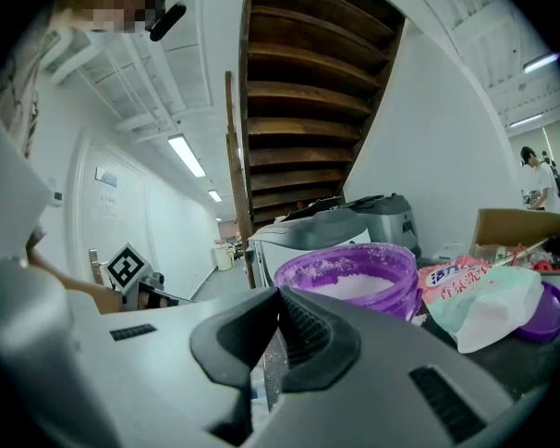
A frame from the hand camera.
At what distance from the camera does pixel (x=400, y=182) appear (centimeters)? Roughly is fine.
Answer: 98 centimeters
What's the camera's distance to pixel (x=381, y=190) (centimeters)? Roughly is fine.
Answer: 120 centimeters
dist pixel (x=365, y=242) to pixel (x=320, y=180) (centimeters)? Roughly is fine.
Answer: 116 centimeters
